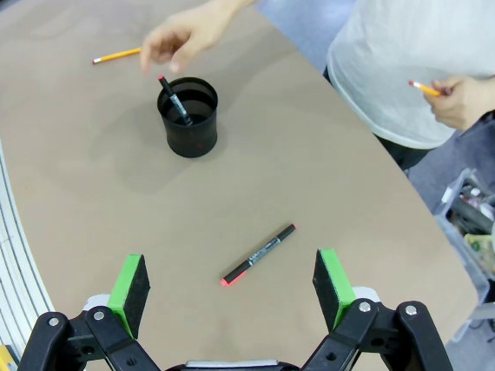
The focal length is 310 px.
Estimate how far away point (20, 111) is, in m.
0.520
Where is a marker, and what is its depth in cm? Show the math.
Location: (240, 270)
Endpoints: (222, 285), (296, 226)
Size in pixels = √((296 - 222)² + (285 - 226)²) = 95 px
Actual size ≈ 13.6 cm
Depth = focal length × actual size / size in pixels = 310 × 13.6 / 95 = 44.4 cm
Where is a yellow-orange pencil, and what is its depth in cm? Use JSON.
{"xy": [101, 58], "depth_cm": 56.3}
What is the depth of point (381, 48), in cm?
51.3
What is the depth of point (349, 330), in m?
0.079
